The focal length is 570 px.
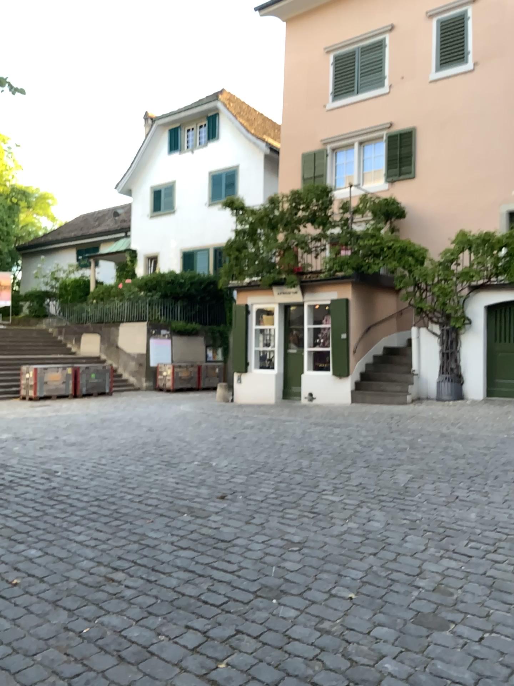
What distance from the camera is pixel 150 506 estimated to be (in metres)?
4.70

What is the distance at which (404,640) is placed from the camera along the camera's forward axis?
2.63 metres

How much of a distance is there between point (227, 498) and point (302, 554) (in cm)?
139

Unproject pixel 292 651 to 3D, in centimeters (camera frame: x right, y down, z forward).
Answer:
(16, 139, 253)

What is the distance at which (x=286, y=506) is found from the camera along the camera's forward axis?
471 cm

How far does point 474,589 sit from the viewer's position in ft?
10.4

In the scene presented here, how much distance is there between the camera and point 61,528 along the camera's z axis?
13.8ft

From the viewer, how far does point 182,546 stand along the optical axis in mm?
3811

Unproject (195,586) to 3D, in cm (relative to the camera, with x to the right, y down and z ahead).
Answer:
(-34, 140, 319)

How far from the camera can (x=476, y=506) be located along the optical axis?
4617 millimetres

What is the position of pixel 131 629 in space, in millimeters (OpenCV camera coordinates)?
(-595, 1403, 2734)

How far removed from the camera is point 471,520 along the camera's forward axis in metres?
4.29

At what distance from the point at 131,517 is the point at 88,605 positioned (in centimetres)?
145

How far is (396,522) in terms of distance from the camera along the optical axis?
4.27 metres
